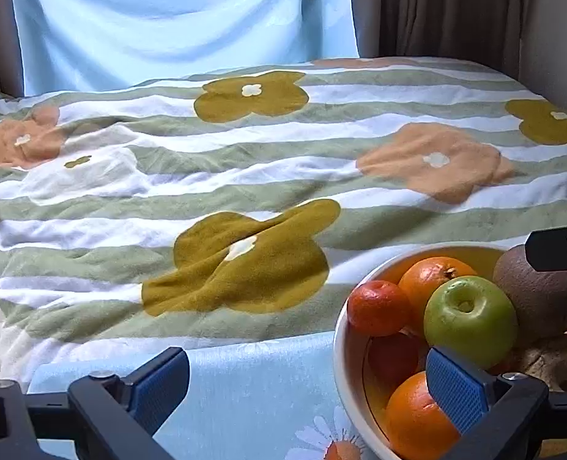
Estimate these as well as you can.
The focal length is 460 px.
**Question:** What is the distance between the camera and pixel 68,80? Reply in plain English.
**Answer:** About 1.381 m from the camera.

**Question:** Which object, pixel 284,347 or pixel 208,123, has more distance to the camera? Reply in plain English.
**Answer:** My answer is pixel 208,123.

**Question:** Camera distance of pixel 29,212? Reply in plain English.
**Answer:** I'd say 0.775 m.

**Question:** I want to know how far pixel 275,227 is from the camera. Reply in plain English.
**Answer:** Approximately 0.657 m.

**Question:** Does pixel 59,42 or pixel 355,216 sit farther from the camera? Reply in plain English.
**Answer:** Looks like pixel 59,42.

